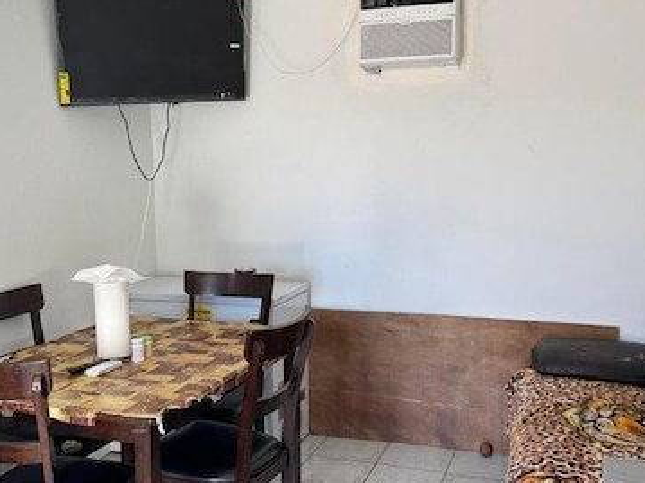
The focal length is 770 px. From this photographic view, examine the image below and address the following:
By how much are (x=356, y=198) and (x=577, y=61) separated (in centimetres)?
122

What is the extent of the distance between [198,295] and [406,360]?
1.11 m

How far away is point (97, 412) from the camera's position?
213cm

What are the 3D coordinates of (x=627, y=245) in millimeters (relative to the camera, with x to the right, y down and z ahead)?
(1377, 15, 3474)

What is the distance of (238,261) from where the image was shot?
4.11 metres

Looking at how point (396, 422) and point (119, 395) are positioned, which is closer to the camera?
point (119, 395)

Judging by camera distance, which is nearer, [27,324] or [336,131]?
[27,324]

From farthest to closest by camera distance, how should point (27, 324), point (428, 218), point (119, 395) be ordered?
point (428, 218) > point (27, 324) > point (119, 395)

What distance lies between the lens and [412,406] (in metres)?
3.82

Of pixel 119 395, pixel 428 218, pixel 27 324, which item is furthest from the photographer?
pixel 428 218

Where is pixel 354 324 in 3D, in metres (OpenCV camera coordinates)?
(0.16, 0.42, 3.89)

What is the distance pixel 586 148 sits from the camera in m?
3.49

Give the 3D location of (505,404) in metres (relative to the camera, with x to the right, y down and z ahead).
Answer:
(0.87, 0.77, 3.65)

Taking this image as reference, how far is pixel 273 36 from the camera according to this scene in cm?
389

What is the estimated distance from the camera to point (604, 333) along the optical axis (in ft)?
11.6

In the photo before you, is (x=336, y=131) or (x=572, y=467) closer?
(x=572, y=467)

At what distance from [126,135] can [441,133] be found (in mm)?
1603

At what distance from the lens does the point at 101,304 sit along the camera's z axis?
2603 millimetres

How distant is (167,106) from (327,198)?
3.36 ft

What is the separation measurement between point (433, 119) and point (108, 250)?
5.65ft

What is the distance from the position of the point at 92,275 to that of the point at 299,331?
0.71m

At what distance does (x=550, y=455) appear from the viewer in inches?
95.0

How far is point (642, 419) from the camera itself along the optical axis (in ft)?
9.00
